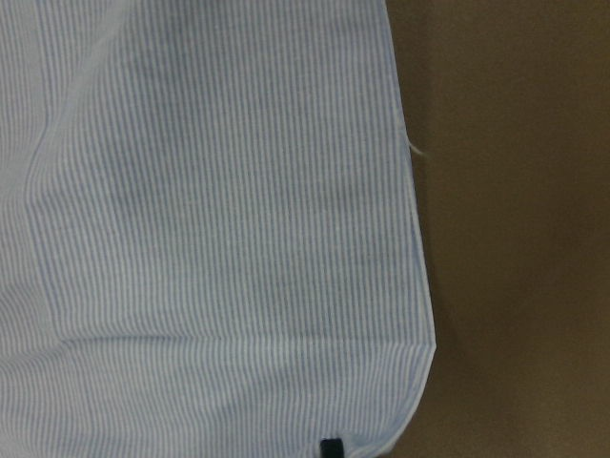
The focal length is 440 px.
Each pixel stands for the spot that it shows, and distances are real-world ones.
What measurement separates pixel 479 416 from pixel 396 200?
0.307 feet

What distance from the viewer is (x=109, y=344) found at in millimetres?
183

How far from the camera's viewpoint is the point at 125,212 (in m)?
0.17

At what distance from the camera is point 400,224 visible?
0.17 metres

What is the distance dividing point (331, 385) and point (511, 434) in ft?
0.24

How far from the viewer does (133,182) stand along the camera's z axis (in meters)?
0.17

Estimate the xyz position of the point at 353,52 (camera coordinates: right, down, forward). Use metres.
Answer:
(0.017, -0.065, 0.164)

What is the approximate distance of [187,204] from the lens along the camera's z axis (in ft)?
0.57

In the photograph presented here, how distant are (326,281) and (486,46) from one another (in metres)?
0.11

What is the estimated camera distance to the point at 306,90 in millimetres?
167

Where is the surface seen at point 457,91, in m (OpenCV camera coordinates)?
(0.056, -0.051, 0.165)

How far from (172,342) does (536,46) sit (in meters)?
0.18

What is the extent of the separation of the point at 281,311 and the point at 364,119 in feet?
0.27

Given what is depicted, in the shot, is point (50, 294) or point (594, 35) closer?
point (594, 35)

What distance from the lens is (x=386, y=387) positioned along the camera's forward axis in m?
0.17

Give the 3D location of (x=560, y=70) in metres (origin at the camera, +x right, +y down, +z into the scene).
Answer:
(0.092, -0.057, 0.160)

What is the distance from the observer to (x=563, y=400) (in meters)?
0.17

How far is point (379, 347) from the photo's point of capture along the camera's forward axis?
175 millimetres

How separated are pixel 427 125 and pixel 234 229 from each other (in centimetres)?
8.5
